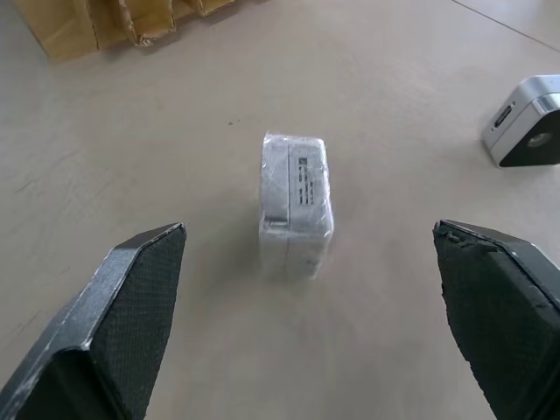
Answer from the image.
Estimate depth: the point at (x=526, y=176). Use cm.
17.0
Work out how far the point at (x=25, y=117) is from the camera's viewpoint. Use cm.
17.9
how far is the point at (x=355, y=174) from the point at (x=323, y=397) in real life
Use cm.
10.0
Pick the nearer of the point at (x=246, y=113) and the point at (x=323, y=397).
point at (x=323, y=397)
The point at (x=255, y=321) is it farther from camera than the point at (x=355, y=174)? Yes or no?
No.
The point at (x=281, y=175) — depth? Use cm.
12.4
I'd like to know the distance between the point at (x=281, y=175) and the point at (x=25, y=117). Use cm.
14.9
